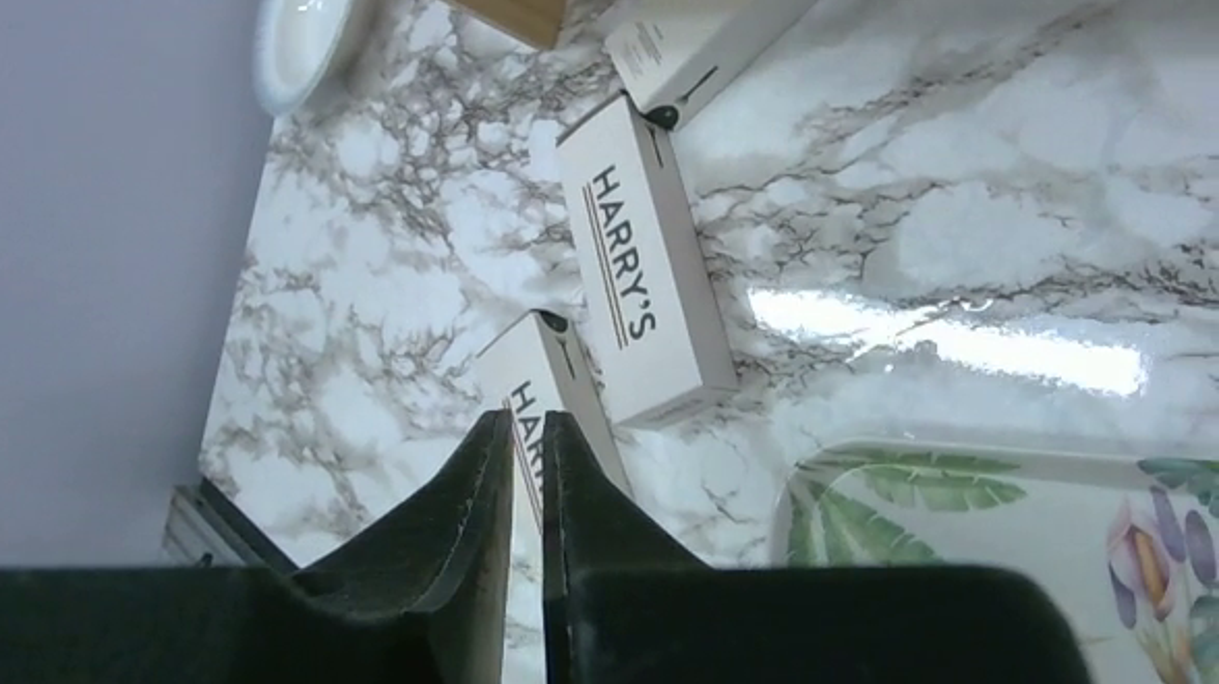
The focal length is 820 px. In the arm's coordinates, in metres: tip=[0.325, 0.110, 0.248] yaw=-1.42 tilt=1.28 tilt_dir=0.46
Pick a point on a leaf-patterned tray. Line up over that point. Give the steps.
Leaf-patterned tray: at (1116, 535)
Spot straight below the gripper: (977, 490)
Error right in the picture: about 0.042 m
Error up in the picture: about -0.017 m
Picture right, in the arm's axes = (cos(yaw), sin(yaw)) = (cos(-1.42), sin(-1.42)) = (0.150, -0.989)
Picture up, in the arm's axes = (-sin(yaw), cos(yaw)) = (0.989, 0.150)
Move = error right * picture right + error up * picture up = 0.042 * (0.150, -0.989) + (-0.017) * (0.989, 0.150) = (-0.011, -0.044) m
Target = tip + move = (0.325, 0.110) + (-0.011, -0.044) = (0.314, 0.066) m
Length of the move = sqrt((-0.011)^2 + (-0.044)^2) = 0.045 m
Already lined up (within 0.02 m)? 0.045 >= 0.02, so no
